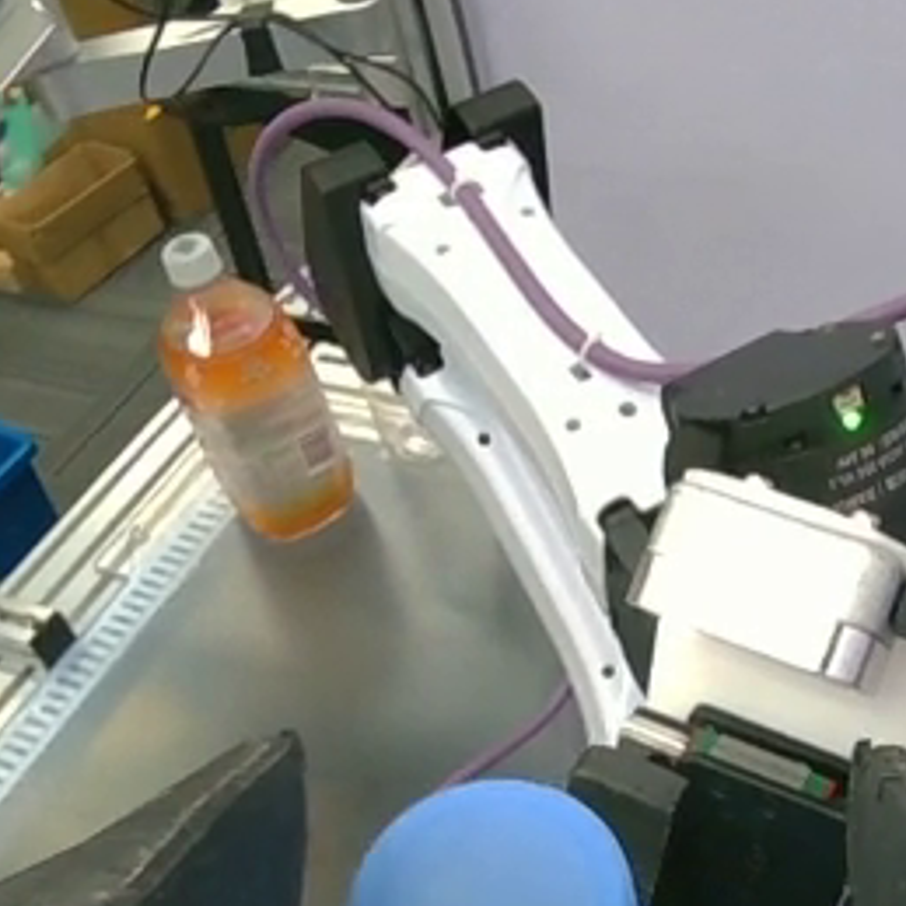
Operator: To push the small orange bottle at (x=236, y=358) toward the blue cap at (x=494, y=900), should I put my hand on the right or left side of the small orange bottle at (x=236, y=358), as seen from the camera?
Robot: left
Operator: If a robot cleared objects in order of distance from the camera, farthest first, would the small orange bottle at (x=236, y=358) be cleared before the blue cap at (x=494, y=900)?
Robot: yes
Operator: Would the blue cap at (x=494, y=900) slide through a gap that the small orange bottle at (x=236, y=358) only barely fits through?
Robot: yes
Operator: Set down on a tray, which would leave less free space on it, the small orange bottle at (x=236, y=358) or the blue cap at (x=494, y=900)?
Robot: the small orange bottle
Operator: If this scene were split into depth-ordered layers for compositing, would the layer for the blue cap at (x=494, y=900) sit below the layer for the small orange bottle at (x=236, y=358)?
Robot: no
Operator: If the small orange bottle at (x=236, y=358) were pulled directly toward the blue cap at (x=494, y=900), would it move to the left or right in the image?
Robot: right
